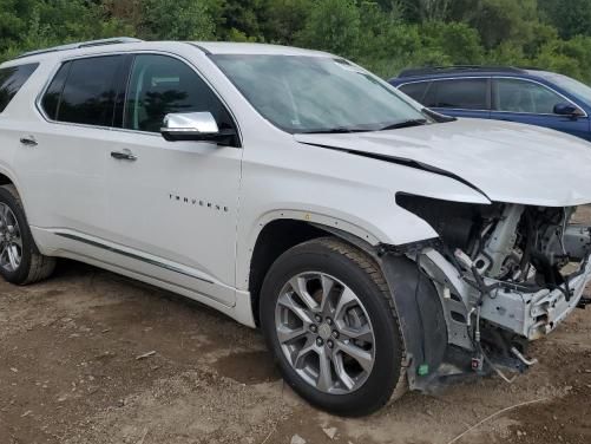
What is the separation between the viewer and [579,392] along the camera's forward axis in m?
3.42

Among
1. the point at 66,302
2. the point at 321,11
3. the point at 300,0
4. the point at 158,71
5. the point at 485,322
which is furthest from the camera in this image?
the point at 300,0

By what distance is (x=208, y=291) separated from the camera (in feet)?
11.9

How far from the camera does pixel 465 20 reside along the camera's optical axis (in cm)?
6067

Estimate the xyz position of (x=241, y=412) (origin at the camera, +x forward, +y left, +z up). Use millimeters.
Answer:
(3222, 267, -936)

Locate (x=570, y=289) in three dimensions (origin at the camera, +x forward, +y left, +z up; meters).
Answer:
(3.00, -1.25, -0.31)

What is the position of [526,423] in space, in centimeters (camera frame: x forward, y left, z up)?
(313, -110, -96)

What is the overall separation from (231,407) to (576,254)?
1.97 metres

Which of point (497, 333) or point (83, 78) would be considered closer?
point (497, 333)

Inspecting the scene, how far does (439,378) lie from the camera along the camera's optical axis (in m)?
2.97

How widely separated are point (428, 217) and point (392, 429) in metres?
1.00

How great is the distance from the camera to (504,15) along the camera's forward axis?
5872 cm

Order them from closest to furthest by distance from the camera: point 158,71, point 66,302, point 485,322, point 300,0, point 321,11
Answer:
point 485,322
point 158,71
point 66,302
point 321,11
point 300,0

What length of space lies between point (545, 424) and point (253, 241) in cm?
166

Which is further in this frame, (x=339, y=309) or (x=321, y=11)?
(x=321, y=11)

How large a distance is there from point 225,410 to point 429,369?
104cm

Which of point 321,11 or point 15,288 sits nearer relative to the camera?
point 15,288

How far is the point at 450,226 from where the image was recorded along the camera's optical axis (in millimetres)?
3077

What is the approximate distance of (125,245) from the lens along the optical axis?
13.4 ft

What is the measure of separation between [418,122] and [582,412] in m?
1.85

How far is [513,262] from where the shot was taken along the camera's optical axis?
10.5 ft

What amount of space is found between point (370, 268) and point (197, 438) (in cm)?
111

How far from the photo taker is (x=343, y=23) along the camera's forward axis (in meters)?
24.8
